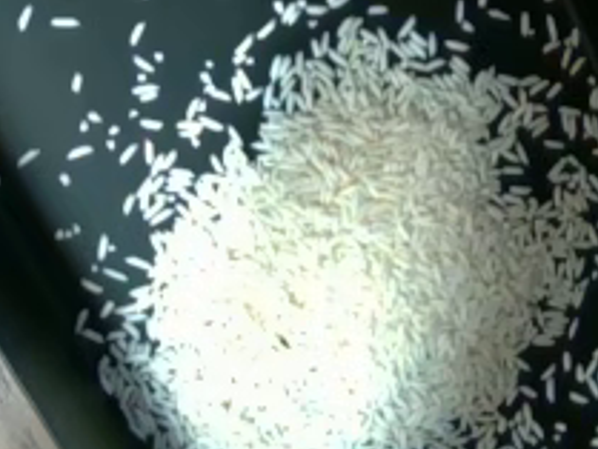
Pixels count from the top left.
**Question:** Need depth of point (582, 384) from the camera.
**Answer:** 11.0 inches

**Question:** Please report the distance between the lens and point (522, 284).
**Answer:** 10.7 inches

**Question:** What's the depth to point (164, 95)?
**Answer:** 9.7 inches

